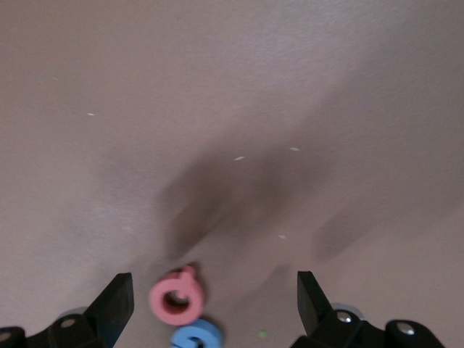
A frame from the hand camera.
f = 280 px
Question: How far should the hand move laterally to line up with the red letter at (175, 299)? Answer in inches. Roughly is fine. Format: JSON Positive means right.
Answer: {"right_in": -1}

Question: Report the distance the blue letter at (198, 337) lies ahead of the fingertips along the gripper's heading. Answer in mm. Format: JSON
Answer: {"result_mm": 16}

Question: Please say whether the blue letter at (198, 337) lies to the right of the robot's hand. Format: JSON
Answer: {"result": false}

